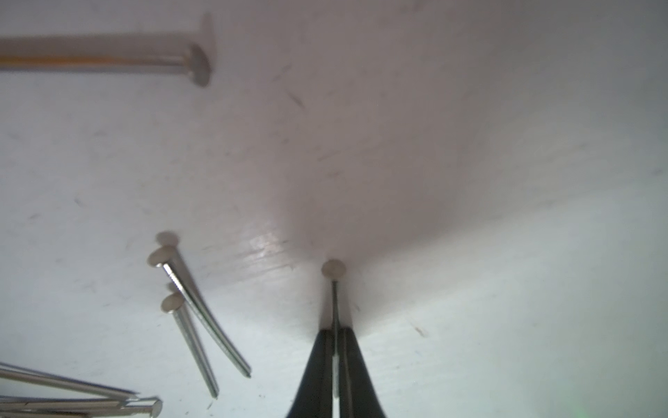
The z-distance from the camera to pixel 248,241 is 0.062 meters.
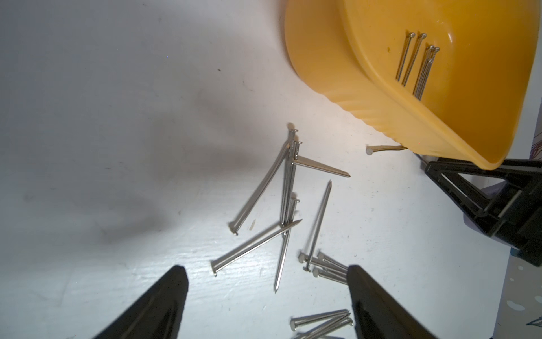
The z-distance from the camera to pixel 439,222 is 0.273 meters.
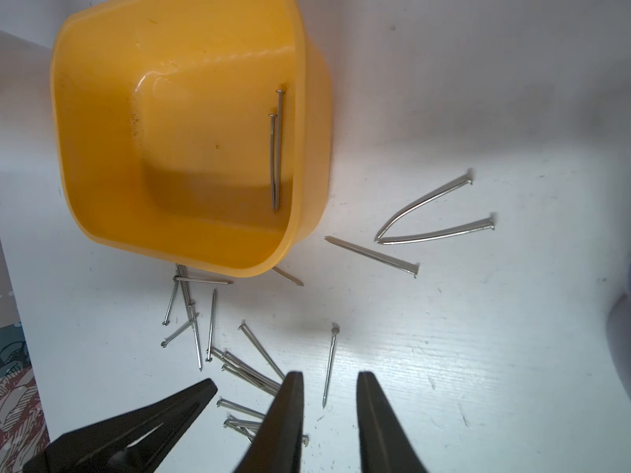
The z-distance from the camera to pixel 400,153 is 0.181 meters.
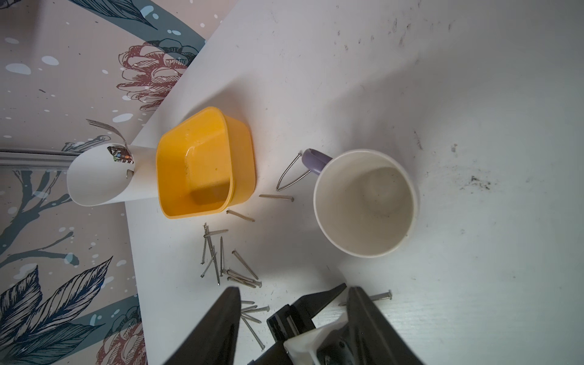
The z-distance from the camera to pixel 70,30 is 0.383 meters.
